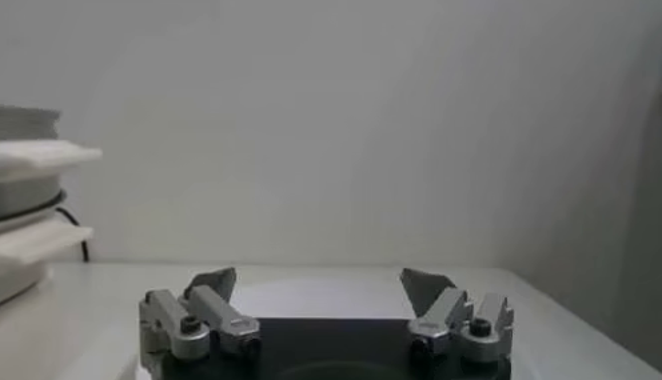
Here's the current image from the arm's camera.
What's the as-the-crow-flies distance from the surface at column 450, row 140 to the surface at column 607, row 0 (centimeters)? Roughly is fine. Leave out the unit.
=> 31
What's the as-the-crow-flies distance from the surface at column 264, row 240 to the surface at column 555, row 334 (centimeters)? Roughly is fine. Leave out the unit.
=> 39
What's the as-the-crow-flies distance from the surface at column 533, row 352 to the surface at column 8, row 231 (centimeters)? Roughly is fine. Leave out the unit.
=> 46
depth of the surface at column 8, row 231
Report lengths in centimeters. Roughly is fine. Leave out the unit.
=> 27
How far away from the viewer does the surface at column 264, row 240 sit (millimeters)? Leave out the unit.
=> 661
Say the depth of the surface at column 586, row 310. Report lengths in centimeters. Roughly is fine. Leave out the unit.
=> 74
